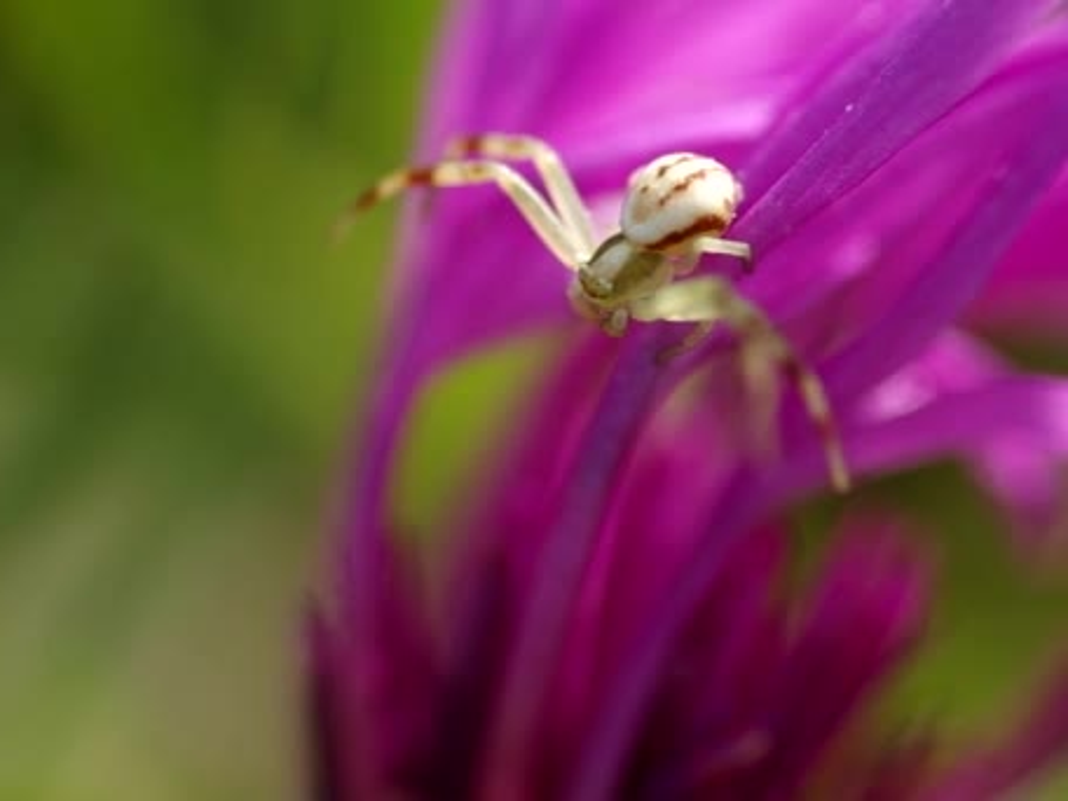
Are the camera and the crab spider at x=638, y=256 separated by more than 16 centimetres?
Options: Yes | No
No
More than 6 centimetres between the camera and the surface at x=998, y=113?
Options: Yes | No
Yes
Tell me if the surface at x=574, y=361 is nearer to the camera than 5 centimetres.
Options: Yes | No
No
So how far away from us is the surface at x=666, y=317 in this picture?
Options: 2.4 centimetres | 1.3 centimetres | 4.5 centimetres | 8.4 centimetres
8.4 centimetres
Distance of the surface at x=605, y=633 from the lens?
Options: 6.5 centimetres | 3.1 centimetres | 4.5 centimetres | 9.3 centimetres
9.3 centimetres
